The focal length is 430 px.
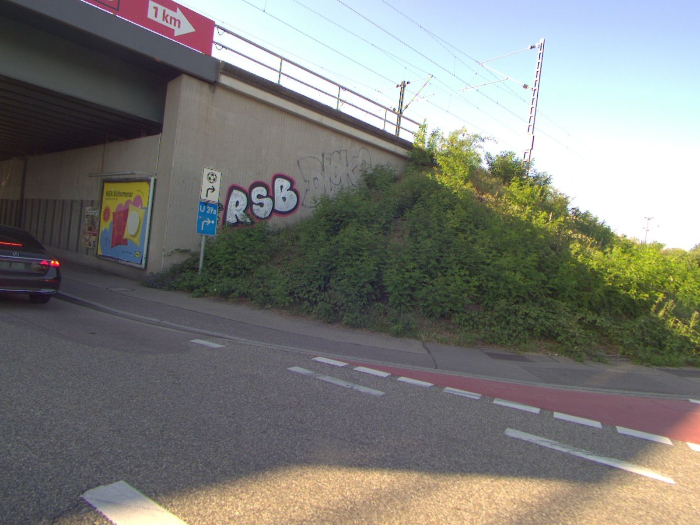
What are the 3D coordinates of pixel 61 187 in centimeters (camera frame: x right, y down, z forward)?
(-1253, -310, 1919)

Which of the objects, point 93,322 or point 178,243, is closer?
point 93,322

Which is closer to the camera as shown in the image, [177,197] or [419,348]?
[419,348]

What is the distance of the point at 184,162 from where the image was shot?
512 inches

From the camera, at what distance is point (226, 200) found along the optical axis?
46.2ft

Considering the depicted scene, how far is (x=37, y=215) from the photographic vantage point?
820 inches

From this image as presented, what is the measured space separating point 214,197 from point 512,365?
9073 millimetres

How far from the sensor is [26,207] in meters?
22.1

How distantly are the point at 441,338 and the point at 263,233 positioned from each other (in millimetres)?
7889

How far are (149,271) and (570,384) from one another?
11.8 meters

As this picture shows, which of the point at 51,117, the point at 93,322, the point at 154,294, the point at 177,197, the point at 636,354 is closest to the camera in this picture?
the point at 93,322

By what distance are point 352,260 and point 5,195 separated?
2400cm

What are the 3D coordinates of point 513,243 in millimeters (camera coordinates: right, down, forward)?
(4473, -498, 11681)

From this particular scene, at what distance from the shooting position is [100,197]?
16.2m

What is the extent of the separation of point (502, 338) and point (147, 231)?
10635 mm

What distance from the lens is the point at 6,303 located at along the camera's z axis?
870 cm

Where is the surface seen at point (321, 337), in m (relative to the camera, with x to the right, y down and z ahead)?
(-0.57, 1.46, 8.64)

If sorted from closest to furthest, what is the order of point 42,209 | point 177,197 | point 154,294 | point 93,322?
point 93,322
point 154,294
point 177,197
point 42,209

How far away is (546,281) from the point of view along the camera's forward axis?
11822 millimetres

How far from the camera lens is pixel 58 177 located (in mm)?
19426

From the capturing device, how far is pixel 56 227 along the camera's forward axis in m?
19.3

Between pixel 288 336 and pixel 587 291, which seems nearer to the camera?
pixel 288 336

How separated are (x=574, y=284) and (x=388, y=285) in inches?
189
